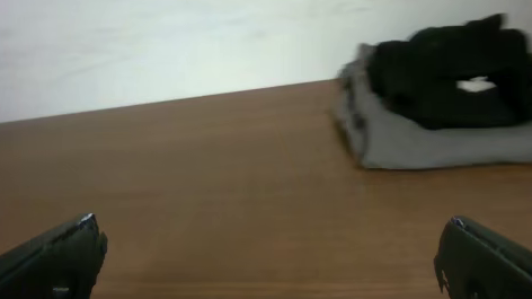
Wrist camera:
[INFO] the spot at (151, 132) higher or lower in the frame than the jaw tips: higher
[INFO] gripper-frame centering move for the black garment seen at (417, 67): 18 centimeters right; 8 centimeters down
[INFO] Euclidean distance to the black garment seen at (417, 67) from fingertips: 41 centimeters
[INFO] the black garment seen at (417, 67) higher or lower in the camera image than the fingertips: higher
